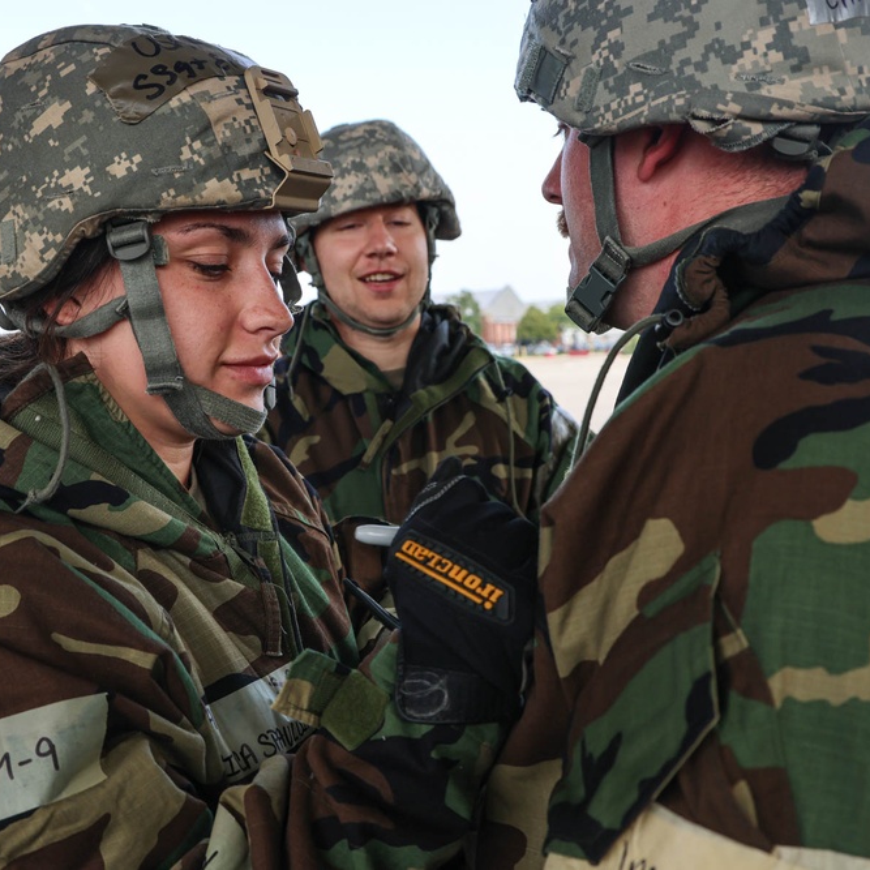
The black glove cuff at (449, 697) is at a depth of 1.150 metres.
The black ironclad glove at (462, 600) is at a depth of 1.152 metres.
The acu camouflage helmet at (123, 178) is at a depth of 1.381 metres.
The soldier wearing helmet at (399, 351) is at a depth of 2.361 metres.
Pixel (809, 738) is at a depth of 1.018 metres.
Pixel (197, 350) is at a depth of 1.396 metres.
